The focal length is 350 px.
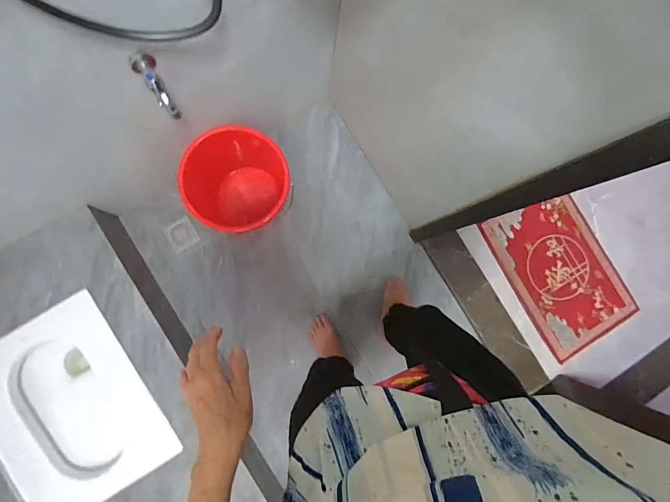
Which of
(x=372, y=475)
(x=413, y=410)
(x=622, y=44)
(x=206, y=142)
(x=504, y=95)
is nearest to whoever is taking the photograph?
(x=372, y=475)

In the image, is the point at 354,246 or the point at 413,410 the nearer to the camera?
the point at 413,410

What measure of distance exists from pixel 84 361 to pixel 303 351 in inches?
27.50

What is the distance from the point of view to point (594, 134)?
0.522 m

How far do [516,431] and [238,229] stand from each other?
1.067 meters

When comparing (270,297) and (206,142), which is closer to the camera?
(206,142)

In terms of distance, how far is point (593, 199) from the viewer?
135.6 cm

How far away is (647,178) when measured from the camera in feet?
4.501

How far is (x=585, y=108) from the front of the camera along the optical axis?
0.519 metres

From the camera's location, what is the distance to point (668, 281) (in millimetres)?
1353

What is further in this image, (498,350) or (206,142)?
(498,350)

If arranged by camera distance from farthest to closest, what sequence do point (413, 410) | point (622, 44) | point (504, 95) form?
point (504, 95)
point (622, 44)
point (413, 410)

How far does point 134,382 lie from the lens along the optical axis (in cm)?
121.9

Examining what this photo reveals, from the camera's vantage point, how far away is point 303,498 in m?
0.351

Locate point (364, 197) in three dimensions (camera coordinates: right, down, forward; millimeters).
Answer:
(109, -196, 1299)

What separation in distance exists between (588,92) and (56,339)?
4.633ft

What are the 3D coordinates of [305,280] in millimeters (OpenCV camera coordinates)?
(-104, 104, 1251)

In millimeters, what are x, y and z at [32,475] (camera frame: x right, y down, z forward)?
(-831, 616, 971)

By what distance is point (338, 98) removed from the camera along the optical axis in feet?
3.884

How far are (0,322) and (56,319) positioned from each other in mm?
121

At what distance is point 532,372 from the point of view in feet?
4.208

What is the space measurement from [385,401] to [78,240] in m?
1.028

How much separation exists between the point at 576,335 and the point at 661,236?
522 mm
